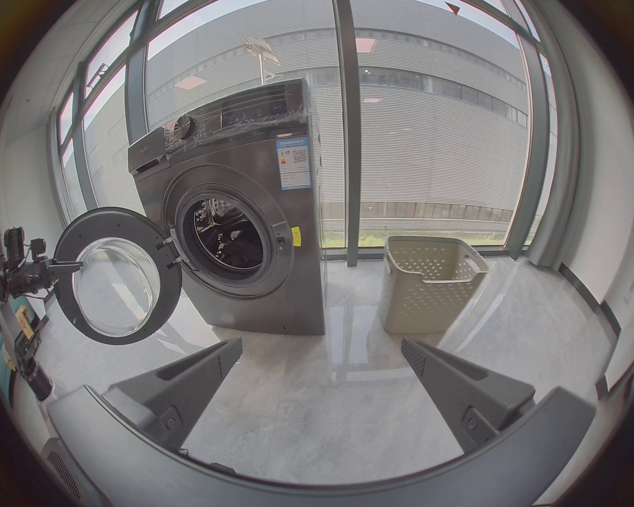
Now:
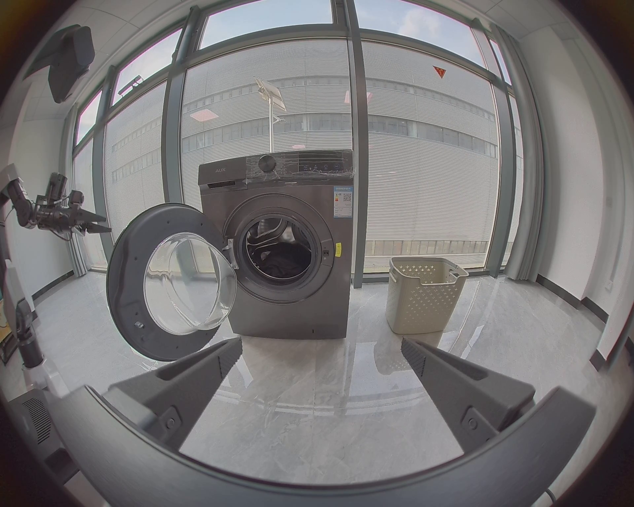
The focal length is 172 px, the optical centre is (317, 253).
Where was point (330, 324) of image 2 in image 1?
[301, 321]
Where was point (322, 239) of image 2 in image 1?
[272, 222]
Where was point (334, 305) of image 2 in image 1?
[304, 303]
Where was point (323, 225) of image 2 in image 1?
[269, 202]
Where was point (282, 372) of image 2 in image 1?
[249, 372]
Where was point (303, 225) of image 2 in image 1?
[244, 204]
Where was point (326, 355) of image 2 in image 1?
[298, 356]
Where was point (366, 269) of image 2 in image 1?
[363, 242]
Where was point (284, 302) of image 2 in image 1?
[245, 297]
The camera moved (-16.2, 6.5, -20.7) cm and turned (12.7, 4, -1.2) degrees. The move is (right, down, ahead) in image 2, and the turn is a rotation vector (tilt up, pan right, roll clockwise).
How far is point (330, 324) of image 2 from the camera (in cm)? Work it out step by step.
Same point in image 1: (301, 321)
Lens distortion: small
With the camera's turn undone = (301, 321) rotated by (-12.7, -4, 1.2) degrees = (284, 371)
Parallax in y = 371 - 324 = 47 px
Pixels from centre = 371 - 253 = 118 px
Depth = (focal length * move down - pixels from centre * move ahead) / parallax = (172 * 6.5 - 118 * (-20.7)) / 47 = (1118 - (-2442.6)) / 47 = 3560.6 / 47 = 75.8 cm
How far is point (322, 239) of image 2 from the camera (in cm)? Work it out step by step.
Same point in image 1: (272, 222)
Lens distortion: small
With the camera's turn undone = (272, 222) rotated by (-12.7, -4, 1.2) degrees = (260, 259)
Parallax in x = 260 - 322 = -62 px
Pixels from centre = 260 - 317 = -57 px
Depth = (focal length * move right - pixels from centre * move ahead) / parallax = (172 * (-16.2) - (-57) * (-20.7)) / (-62) = (-2786.4 - 1179.9) / (-62) = -3966.3 / (-62) = 64.0 cm
